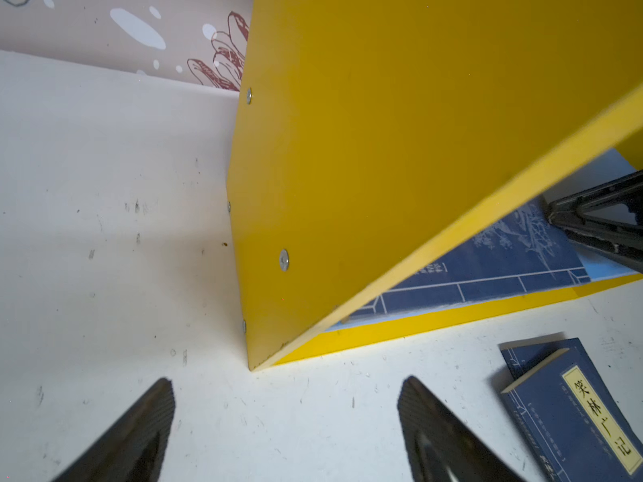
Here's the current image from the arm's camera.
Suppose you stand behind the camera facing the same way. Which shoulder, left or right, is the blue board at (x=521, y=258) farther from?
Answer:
left
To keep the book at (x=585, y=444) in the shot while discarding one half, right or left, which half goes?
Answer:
left
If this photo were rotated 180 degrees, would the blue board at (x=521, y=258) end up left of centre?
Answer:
yes
